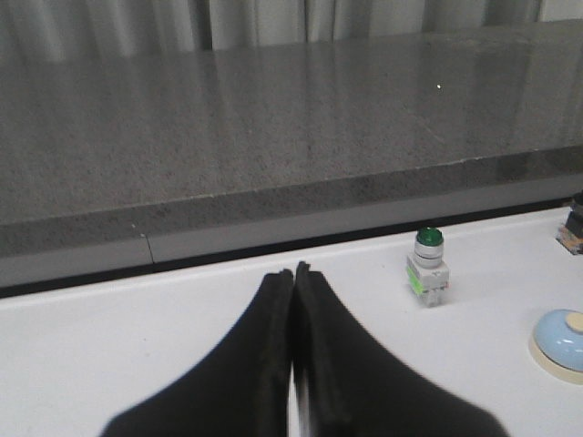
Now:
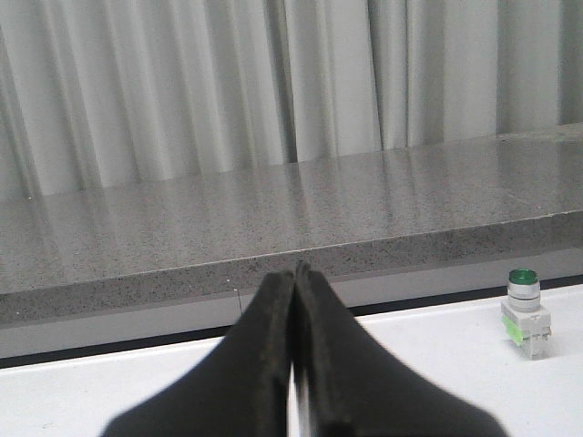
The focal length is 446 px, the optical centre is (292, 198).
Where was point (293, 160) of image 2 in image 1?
[208, 46]
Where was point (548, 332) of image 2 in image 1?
[446, 285]
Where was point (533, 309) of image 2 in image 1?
[435, 266]
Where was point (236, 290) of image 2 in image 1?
[143, 236]
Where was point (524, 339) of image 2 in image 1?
[423, 291]
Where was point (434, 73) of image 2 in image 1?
out of view
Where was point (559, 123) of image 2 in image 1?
[483, 23]
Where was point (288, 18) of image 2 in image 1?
out of view
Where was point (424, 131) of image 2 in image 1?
[351, 23]
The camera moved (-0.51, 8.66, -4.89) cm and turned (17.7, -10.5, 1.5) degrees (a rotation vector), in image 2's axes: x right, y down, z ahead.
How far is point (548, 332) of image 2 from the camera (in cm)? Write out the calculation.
In image 1: (446, 285)
Lens distortion: small
Corrected for the turn = (446, 285) rotated by (-17.7, 10.5, -1.5) degrees = (577, 453)
Parallax in y = 453 - 332 = 121 px
Pixels from centre = 453 - 198 = 255 px
Depth = (focal length × move down - pixels from centre × move ahead) / parallax = (446 × 8.66 - 255 × (-4.89)) / 121 = (3862.36 - (-1246.95)) / 121 = 5109.31 / 121 = 42.2 cm
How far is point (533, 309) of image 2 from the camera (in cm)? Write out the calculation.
In image 1: (435, 266)
Lens distortion: small
Corrected for the turn = (435, 266) rotated by (-17.7, 10.5, -1.5) degrees = (559, 427)
Parallax in y = 427 - 309 = 118 px
Pixels from centre = 427 - 198 = 229 px
Depth = (focal length × move down - pixels from centre × move ahead) / parallax = (446 × 8.66 - 229 × (-4.89)) / 118 = (3862.36 - (-1119.81)) / 118 = 4982.17 / 118 = 42.2 cm
